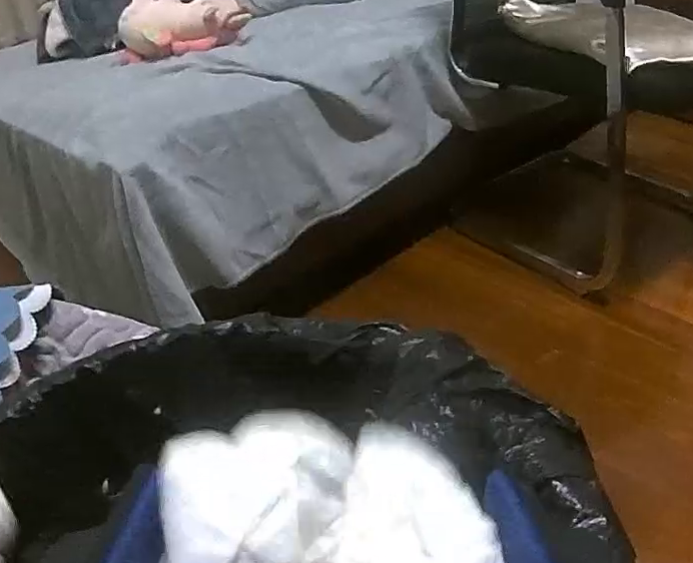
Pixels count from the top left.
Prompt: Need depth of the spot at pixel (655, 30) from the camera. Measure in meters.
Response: 0.96

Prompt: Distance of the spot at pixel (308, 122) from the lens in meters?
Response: 1.02

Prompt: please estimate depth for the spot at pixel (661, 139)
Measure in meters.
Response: 1.75

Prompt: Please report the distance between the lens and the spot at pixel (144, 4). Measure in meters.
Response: 1.20

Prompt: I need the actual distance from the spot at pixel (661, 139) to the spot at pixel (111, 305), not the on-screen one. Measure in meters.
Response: 1.66

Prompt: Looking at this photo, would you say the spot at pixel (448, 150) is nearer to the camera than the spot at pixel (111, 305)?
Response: No

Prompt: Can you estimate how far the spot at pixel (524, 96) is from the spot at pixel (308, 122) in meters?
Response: 0.67

